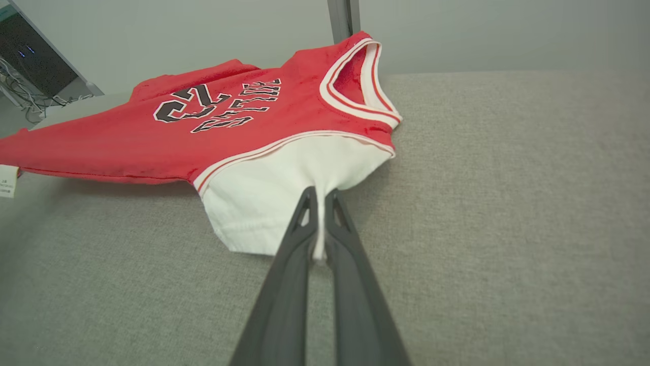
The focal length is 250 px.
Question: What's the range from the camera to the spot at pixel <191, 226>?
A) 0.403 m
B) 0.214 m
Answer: B) 0.214 m

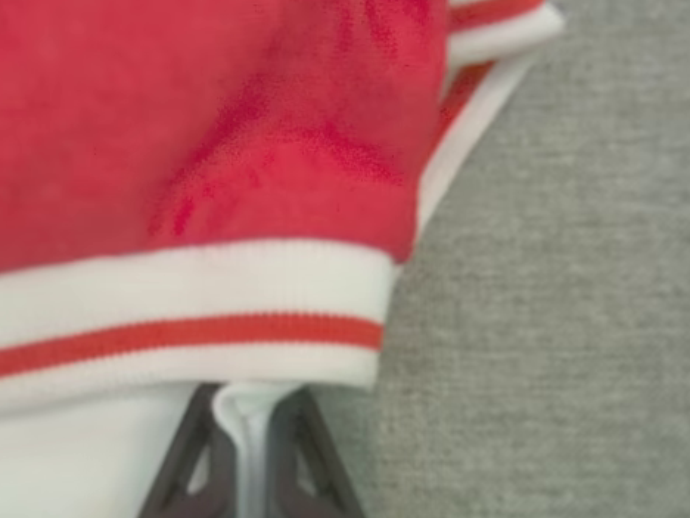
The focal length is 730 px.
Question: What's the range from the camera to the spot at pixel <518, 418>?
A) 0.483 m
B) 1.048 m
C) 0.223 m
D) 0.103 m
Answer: D) 0.103 m

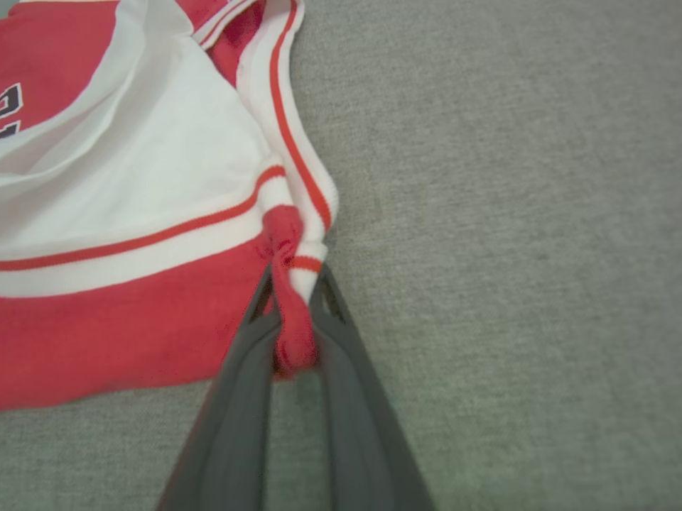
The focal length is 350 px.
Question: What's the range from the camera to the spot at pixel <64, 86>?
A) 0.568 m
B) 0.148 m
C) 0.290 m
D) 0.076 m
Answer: B) 0.148 m

